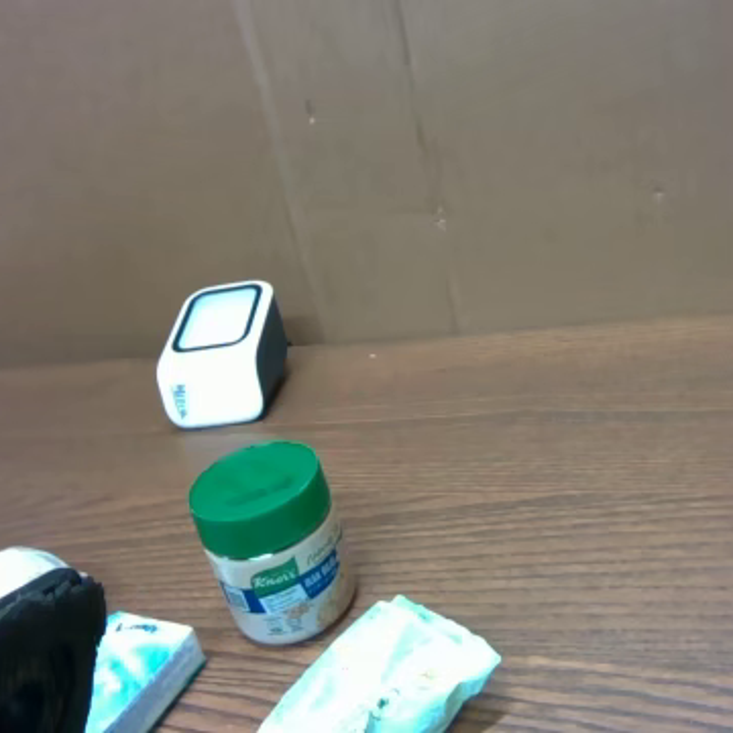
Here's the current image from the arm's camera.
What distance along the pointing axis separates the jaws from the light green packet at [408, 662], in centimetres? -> approx. 12.3 centimetres
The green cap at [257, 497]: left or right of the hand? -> left
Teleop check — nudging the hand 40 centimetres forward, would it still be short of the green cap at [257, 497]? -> no
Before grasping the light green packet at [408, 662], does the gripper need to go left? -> yes
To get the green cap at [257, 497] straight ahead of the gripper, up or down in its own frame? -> down
